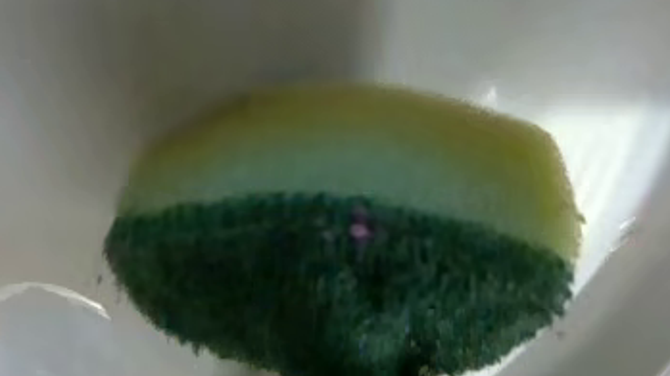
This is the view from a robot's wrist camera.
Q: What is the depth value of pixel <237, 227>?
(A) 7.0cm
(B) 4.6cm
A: (A) 7.0cm
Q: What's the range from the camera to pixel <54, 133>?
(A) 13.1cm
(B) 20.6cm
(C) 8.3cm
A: (C) 8.3cm
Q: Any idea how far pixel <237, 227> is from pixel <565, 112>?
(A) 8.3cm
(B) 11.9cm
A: (A) 8.3cm
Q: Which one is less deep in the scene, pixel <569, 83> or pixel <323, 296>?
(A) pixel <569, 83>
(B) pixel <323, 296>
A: (B) pixel <323, 296>
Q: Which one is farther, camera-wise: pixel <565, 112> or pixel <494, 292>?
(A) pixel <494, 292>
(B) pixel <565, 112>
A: (B) pixel <565, 112>
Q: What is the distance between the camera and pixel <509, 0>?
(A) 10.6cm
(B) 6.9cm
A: (A) 10.6cm
